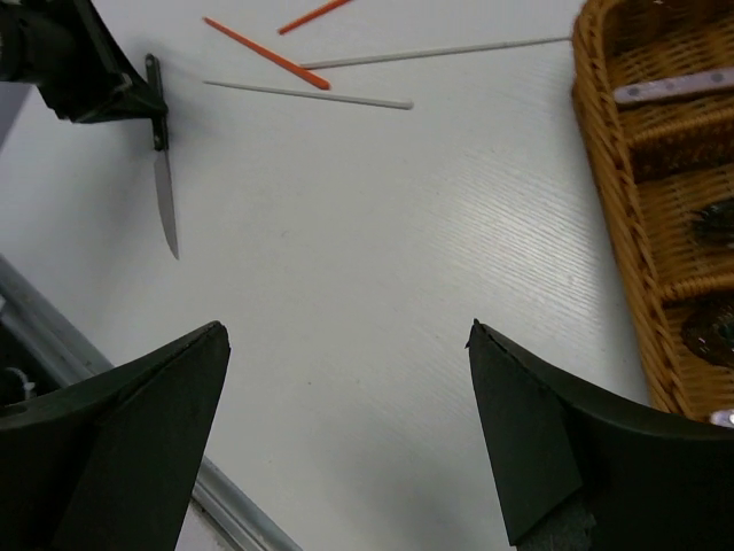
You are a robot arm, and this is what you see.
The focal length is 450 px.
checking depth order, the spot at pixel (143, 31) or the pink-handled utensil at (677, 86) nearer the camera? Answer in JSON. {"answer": "pink-handled utensil at (677, 86)"}
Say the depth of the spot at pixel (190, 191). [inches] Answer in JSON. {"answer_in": 17.5}
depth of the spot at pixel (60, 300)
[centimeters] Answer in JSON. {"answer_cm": 49.5}
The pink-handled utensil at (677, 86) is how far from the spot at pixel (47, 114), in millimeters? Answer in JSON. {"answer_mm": 662}
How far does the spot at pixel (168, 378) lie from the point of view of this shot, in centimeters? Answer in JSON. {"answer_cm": 10.3}
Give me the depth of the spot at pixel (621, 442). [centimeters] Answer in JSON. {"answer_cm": 6.1}
